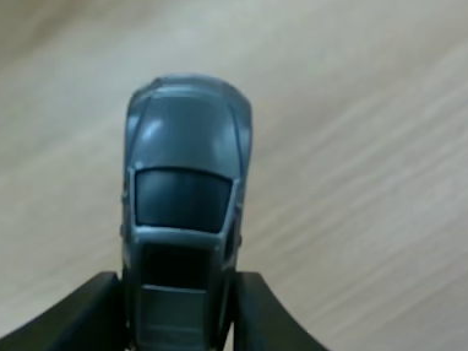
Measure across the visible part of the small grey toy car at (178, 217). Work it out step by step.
Actual size: about 2.4 cm
Opposite edges: (122, 215), (241, 221)
Apparent size = sqrt((241 - 122)^2 + (221 - 215)^2) = 119 px
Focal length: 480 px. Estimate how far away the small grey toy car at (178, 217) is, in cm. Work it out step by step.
Depth = focal length * actual size / apparent size = 480 * 2.4 / 119 = 9.7 cm
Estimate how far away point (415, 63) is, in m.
0.192
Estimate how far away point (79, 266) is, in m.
0.176
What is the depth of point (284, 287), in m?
0.179
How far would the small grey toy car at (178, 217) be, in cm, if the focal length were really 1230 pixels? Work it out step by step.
Depth = focal length * actual size / apparent size = 1230 * 2.4 / 119 = 24.8 cm
